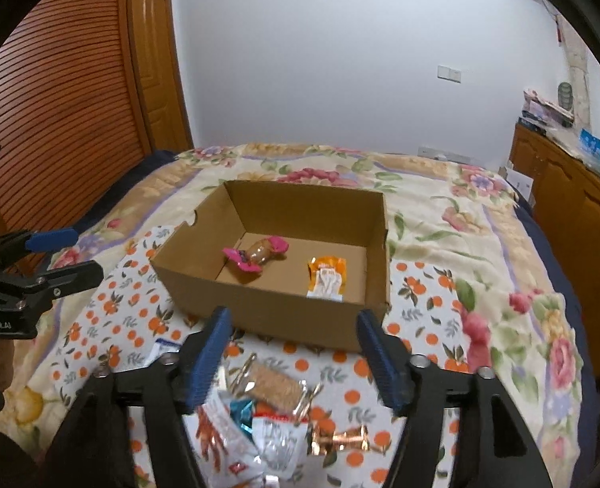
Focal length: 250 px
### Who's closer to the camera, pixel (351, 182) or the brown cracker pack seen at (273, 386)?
The brown cracker pack seen at (273, 386)

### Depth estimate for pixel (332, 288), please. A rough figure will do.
39 cm

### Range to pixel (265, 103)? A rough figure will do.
157 cm

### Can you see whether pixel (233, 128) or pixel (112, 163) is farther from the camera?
Pixel (233, 128)

